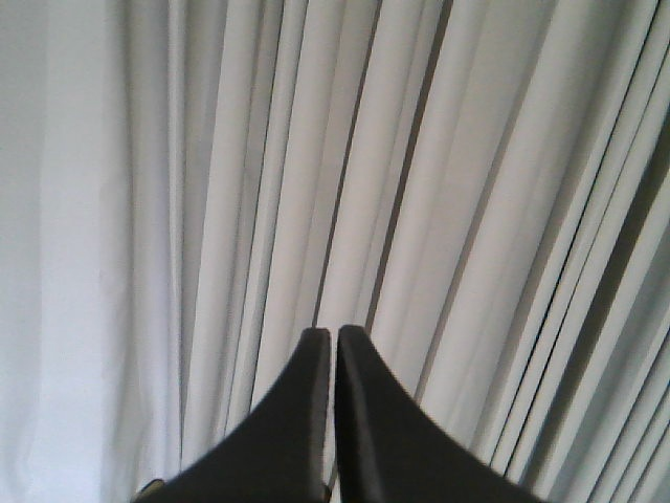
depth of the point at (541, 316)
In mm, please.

986 millimeters.

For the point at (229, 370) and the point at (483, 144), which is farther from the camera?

The point at (229, 370).

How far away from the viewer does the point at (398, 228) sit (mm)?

930 millimeters.

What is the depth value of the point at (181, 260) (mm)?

948 millimeters.

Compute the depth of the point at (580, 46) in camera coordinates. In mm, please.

786 millimeters.

